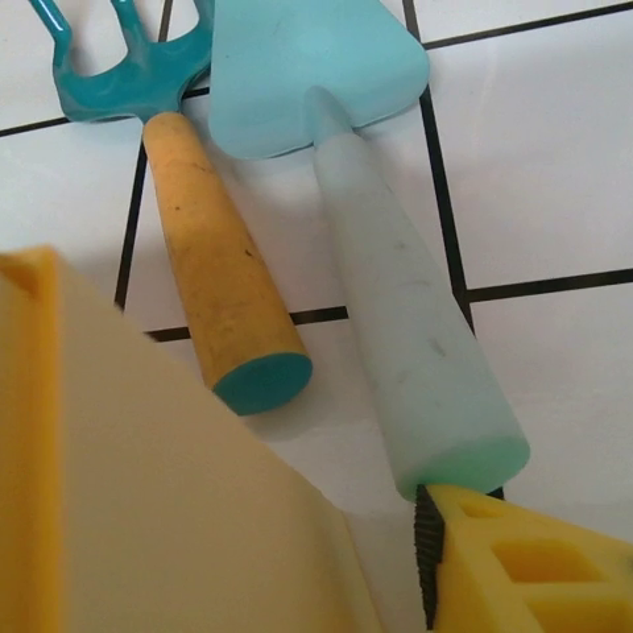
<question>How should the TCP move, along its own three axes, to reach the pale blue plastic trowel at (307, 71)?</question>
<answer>left by 0.4 in, then up by 2.8 in, then forward by 4.7 in</answer>
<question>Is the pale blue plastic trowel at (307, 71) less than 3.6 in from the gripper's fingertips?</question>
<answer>nope</answer>
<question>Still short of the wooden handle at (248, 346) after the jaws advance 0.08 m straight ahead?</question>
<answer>nope</answer>
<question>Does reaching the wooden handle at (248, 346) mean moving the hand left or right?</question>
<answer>left</answer>
